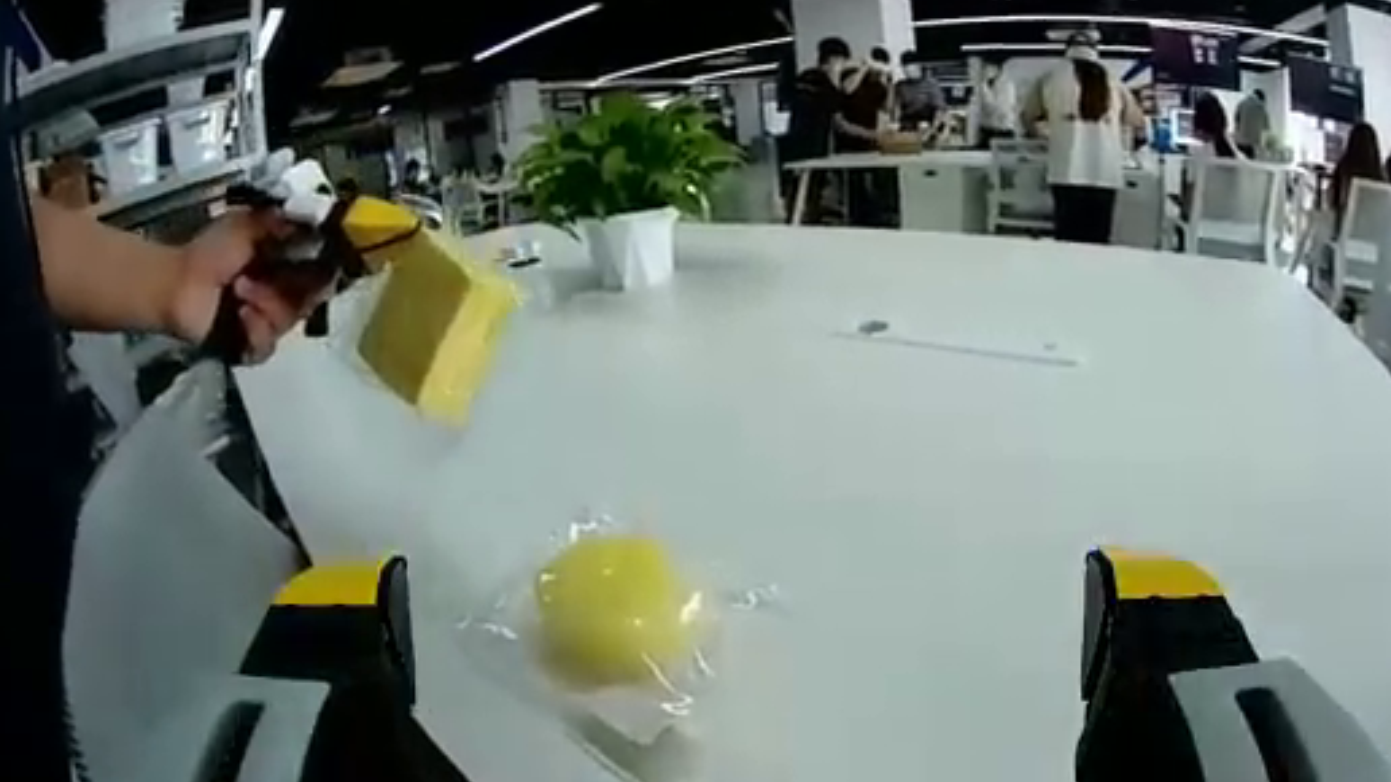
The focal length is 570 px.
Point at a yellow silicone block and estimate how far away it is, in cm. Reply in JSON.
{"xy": [429, 338], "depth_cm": 25.5}
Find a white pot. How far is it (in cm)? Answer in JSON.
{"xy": [626, 244], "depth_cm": 89.5}
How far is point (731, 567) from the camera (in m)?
0.31
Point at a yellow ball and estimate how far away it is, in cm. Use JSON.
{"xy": [621, 618], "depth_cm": 23.2}
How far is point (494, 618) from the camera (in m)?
0.27
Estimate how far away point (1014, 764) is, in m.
0.16
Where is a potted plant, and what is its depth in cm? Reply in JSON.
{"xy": [610, 176], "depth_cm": 79.5}
